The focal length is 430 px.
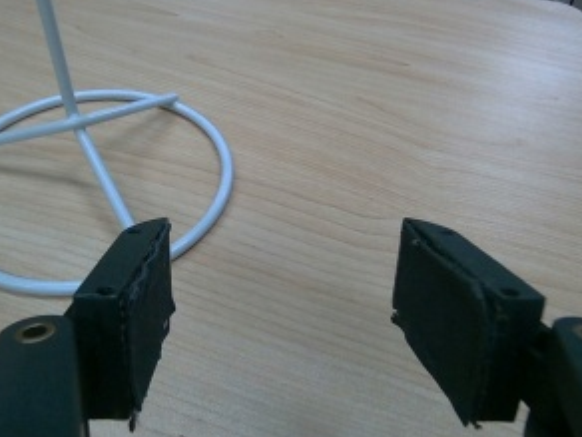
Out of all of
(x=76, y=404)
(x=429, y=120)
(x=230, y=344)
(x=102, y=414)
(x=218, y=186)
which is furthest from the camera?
(x=429, y=120)

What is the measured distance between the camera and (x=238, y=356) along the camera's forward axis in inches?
5.99

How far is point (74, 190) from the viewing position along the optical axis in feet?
0.637

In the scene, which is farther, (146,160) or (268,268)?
(146,160)

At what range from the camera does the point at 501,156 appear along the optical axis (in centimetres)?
24.8

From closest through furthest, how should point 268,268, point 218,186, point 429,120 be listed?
1. point 268,268
2. point 218,186
3. point 429,120

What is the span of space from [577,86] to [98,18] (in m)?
0.338

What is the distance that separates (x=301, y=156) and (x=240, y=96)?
0.062m

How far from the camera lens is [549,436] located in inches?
2.66

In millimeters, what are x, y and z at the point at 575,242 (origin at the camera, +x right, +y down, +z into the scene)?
(129, 11, 211)

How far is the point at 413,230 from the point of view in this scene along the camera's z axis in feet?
0.322

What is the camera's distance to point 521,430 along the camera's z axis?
0.146 metres

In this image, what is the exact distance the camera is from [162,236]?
9.0cm

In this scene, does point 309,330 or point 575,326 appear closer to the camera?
point 575,326

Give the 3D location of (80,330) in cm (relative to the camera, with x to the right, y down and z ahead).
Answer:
(-3.4, 1.8, 6.6)

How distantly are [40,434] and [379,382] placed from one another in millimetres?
128

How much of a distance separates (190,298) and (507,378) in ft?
0.385

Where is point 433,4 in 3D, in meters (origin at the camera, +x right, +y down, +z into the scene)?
(0.120, -0.182, 0.383)

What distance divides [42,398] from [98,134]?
19.7cm

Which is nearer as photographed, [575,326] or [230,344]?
[575,326]

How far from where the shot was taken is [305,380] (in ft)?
0.493

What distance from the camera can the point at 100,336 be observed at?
66 mm

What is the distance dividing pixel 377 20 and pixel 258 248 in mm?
249
